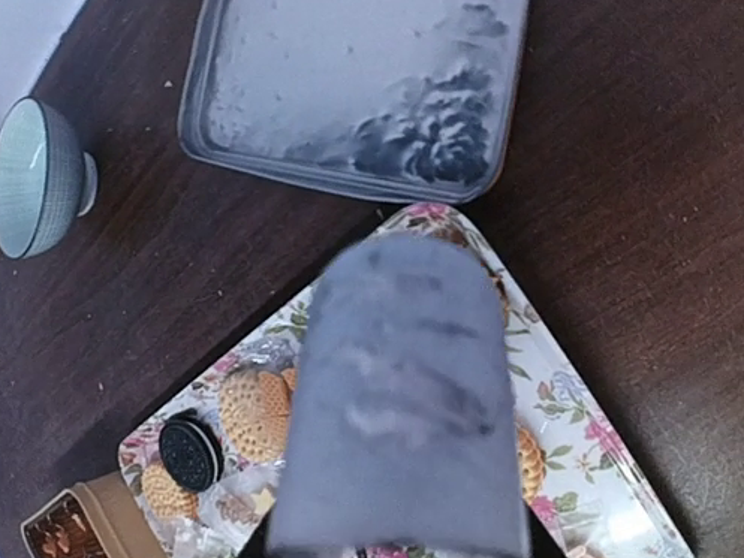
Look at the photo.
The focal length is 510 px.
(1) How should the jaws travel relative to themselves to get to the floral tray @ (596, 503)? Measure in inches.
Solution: Right by 3.1 inches / down by 3.4 inches / forward by 1.8 inches
